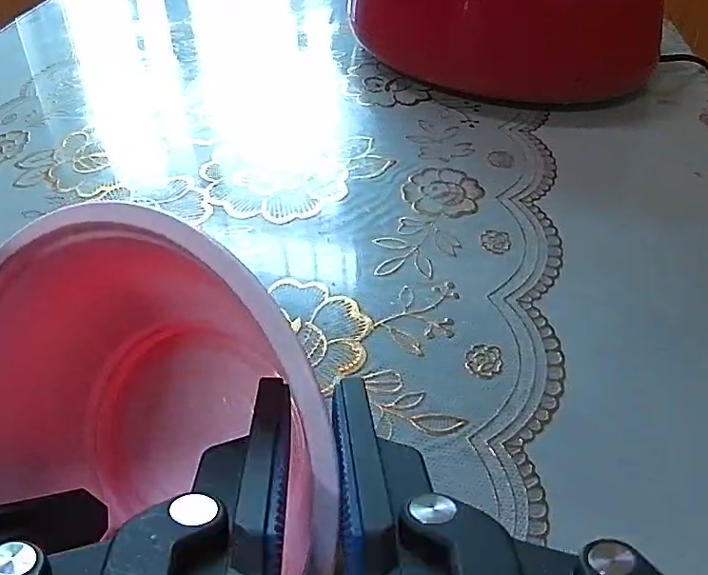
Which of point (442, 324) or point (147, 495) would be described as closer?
point (147, 495)

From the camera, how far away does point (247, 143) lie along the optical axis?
0.452 meters

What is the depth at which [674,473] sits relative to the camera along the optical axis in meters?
0.249

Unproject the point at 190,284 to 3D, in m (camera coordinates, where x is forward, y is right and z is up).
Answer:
(0.149, -0.043, 0.001)

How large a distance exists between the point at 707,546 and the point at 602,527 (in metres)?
0.057

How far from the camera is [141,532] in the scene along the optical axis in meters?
0.073

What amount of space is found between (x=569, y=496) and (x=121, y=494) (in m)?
0.194

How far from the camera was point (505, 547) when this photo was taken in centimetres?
7.4

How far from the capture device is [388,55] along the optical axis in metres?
0.509

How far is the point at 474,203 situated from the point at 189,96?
0.293 metres

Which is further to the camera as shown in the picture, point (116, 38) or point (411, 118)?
point (116, 38)

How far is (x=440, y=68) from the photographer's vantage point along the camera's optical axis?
1.583 feet

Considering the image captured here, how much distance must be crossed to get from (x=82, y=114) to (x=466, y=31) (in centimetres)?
36.7

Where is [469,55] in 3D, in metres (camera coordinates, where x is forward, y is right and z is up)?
(0.462, 0.101, 0.194)

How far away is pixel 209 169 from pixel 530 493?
321mm

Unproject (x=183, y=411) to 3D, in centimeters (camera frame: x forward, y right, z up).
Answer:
(16.1, -4.8, -3.6)

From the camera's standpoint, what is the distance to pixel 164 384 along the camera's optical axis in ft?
0.537

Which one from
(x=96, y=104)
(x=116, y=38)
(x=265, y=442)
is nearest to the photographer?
(x=265, y=442)

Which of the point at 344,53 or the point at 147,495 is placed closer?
the point at 147,495

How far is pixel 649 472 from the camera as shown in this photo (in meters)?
0.252

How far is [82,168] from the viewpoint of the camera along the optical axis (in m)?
0.438

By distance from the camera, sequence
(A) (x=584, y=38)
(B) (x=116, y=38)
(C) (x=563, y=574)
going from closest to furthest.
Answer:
(C) (x=563, y=574) < (A) (x=584, y=38) < (B) (x=116, y=38)

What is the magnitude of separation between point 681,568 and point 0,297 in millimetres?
287
